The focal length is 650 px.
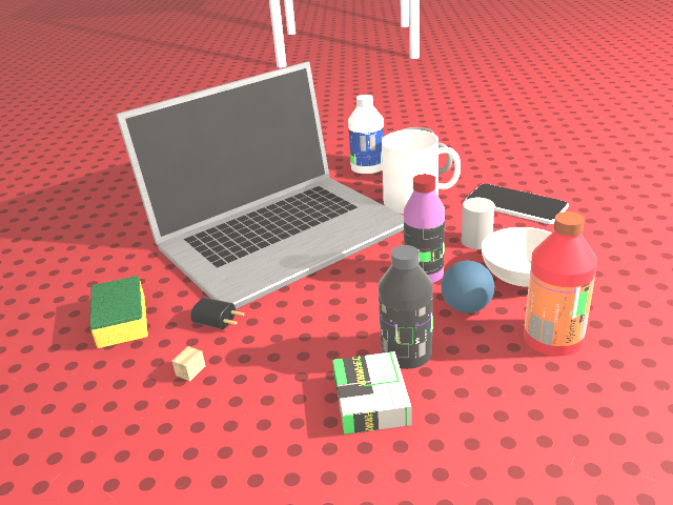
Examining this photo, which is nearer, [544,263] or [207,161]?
[544,263]

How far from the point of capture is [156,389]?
0.748 m

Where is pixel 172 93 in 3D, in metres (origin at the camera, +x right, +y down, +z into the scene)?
(-0.433, -0.422, 1.707)

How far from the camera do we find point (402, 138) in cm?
108.3

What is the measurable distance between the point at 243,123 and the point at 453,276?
0.453 meters

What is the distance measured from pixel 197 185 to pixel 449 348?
0.490m

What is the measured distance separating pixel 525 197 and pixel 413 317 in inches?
17.78

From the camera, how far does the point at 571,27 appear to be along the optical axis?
6.515 feet

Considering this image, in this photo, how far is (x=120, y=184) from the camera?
4.063 feet

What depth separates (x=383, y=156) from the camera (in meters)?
1.042

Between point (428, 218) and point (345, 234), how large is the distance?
193 millimetres

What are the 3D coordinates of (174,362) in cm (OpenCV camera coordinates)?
(-19.0, 12.8, 75.3)

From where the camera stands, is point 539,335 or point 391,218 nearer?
point 539,335

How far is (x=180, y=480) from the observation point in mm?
636

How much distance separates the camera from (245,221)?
41.38 inches

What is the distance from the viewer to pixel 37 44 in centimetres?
230.4

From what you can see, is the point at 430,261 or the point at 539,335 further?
the point at 430,261

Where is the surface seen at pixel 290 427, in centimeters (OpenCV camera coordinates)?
(-4.9, 18.6, 68.4)

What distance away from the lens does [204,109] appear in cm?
100.1

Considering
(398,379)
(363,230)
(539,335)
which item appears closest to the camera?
(398,379)

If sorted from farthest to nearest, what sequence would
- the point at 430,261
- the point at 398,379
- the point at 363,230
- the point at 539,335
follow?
1. the point at 363,230
2. the point at 430,261
3. the point at 539,335
4. the point at 398,379

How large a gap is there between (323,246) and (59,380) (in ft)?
1.321

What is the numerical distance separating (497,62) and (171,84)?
34.98 inches
